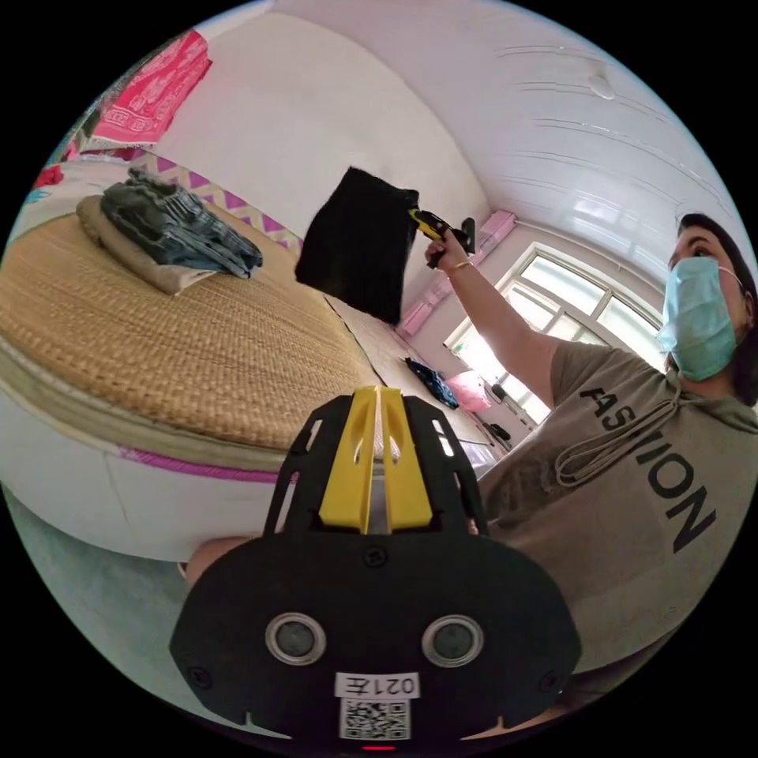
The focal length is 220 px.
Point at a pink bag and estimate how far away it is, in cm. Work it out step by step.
Pixel: (470, 391)
Opposite edges: (460, 373), (479, 411)
Size in the image = √((479 - 460)² + (411 - 373)²) = 42 px
True size ≈ 32.7 cm
Distance from the camera = focal length × true size / size in the image = 220 × 32.7 / 42 = 171.3 cm
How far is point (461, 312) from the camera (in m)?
2.481
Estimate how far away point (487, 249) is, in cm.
232.8
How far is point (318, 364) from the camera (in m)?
0.446
